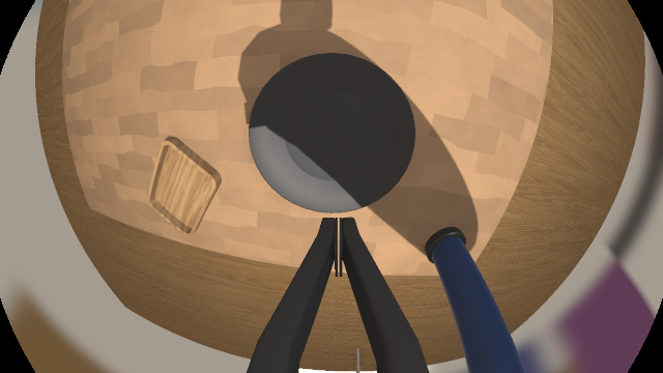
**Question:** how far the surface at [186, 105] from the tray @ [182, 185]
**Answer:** 15.7 cm

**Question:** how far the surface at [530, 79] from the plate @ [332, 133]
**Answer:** 37.6 cm

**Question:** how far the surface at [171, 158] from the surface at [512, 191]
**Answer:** 67.1 cm

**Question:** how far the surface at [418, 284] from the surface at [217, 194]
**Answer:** 186.0 cm

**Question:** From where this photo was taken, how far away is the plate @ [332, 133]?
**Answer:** 30.2 cm

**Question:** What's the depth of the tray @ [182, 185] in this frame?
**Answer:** 35.2 cm

